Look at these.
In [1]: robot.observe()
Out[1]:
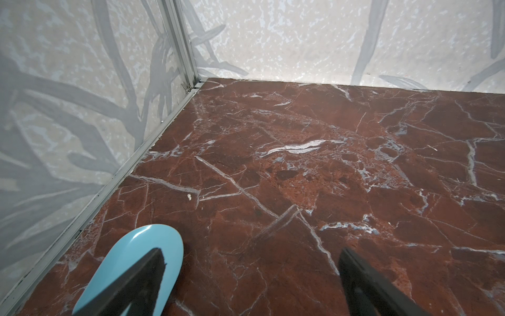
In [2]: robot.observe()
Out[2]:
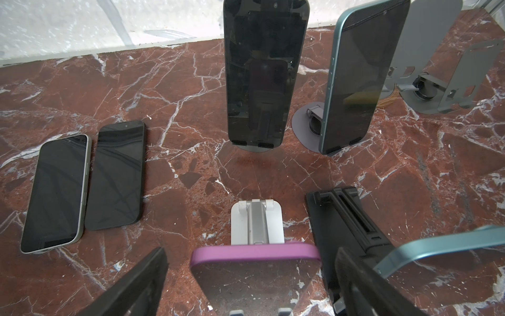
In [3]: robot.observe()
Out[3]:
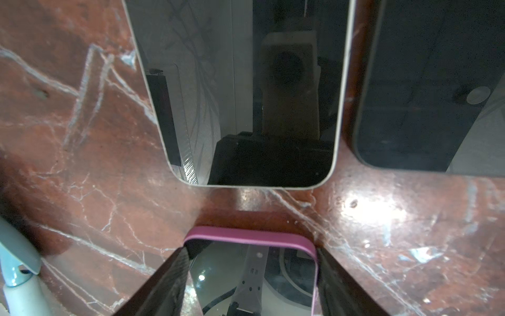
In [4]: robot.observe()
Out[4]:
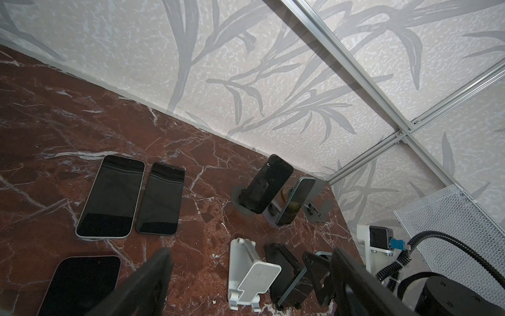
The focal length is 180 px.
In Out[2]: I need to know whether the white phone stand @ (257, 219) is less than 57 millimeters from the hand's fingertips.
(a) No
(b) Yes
(a) No
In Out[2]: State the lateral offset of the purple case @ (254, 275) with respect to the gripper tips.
Right by 2 millimeters.
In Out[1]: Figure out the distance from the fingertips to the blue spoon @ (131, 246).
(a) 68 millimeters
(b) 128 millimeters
(b) 128 millimeters
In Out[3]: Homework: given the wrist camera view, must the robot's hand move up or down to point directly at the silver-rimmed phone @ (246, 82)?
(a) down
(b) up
(b) up
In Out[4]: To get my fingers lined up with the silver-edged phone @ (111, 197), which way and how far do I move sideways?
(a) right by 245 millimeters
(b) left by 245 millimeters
(b) left by 245 millimeters
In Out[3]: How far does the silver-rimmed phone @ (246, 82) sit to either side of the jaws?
Left by 1 millimeter.
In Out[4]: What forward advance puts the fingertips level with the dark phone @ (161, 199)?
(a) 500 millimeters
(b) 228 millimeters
(b) 228 millimeters
